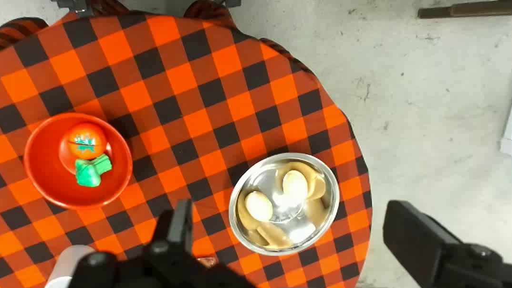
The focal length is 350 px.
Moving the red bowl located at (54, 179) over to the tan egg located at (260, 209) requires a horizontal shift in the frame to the right.
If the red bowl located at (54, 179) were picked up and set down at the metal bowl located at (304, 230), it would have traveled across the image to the right.
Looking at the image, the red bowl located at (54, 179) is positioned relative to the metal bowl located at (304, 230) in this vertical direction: up.
